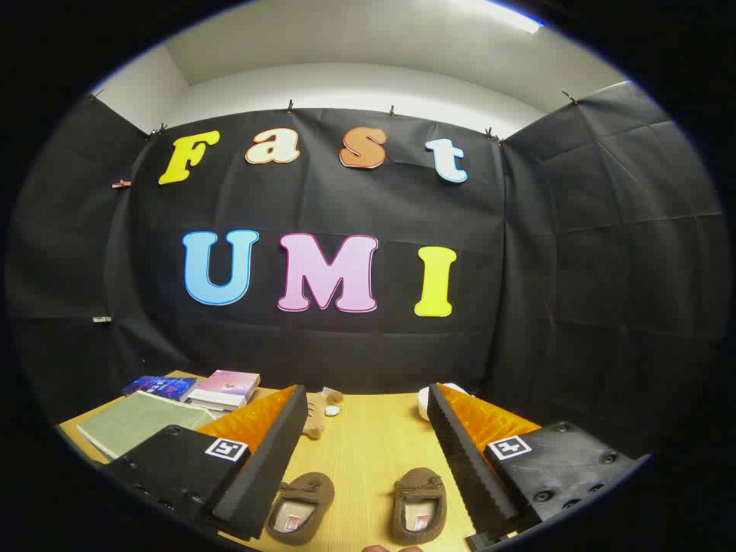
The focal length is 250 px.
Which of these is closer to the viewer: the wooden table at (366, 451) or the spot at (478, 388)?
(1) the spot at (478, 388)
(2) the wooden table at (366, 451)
(2) the wooden table at (366, 451)
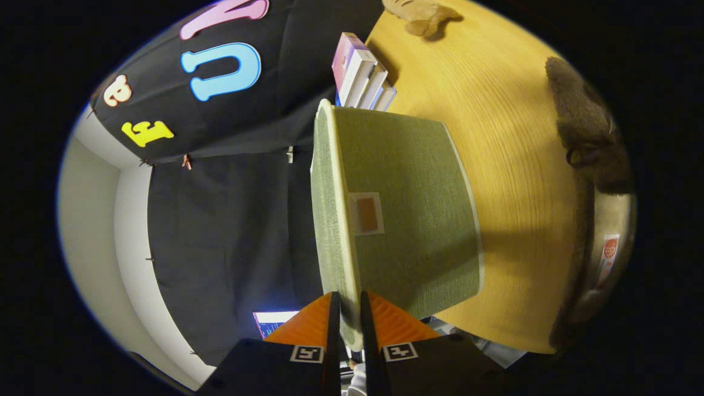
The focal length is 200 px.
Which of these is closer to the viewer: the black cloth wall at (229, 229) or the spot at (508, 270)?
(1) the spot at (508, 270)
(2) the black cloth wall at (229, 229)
(1) the spot at (508, 270)
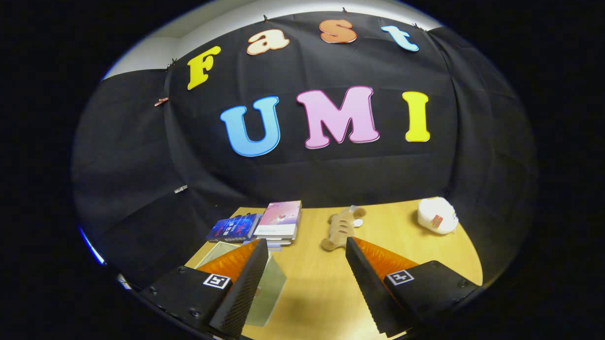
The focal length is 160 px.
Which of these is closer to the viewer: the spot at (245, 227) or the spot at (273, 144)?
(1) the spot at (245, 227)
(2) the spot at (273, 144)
(1) the spot at (245, 227)
